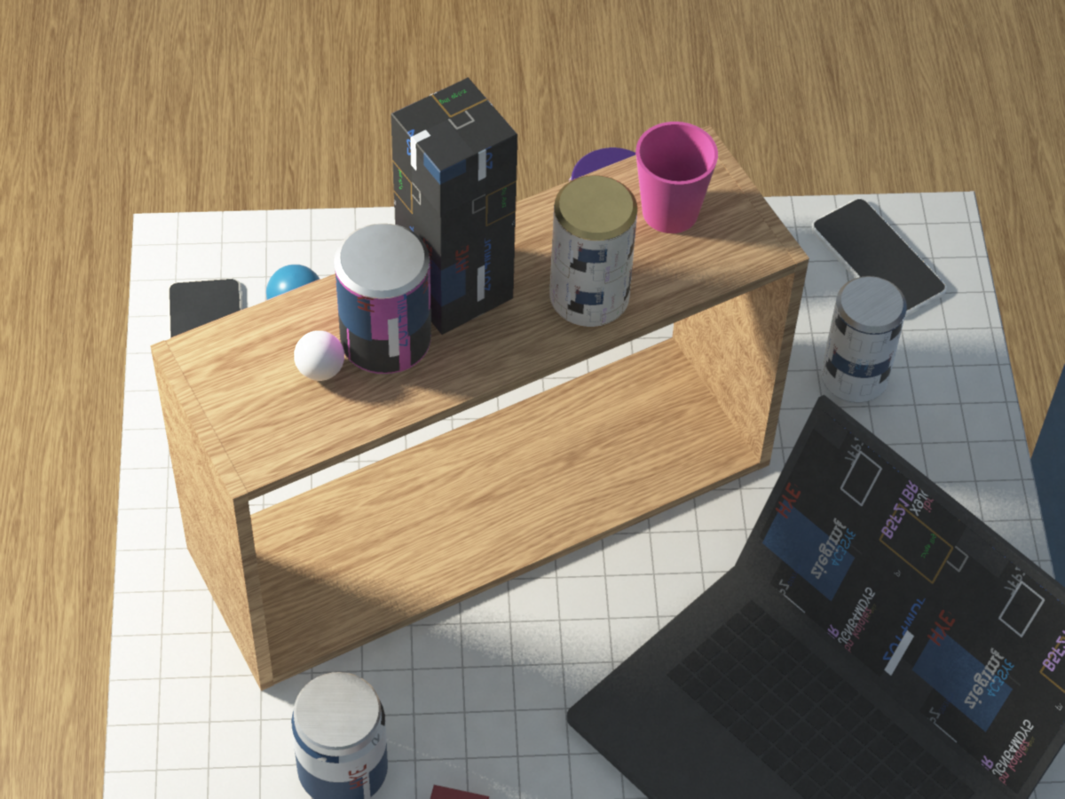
**Question:** Distance of the spot at [697, 425] relative to the ball located at [319, 355]? Use m.
**Answer:** 0.5

**Question:** Distance of the can located at [383, 298] relative to the laptop located at [848, 649]? Use m.
**Answer:** 0.6

**Question:** Distance of the spot at [975, 638] relative to the box located at [458, 198]? Use m.
**Answer:** 0.6

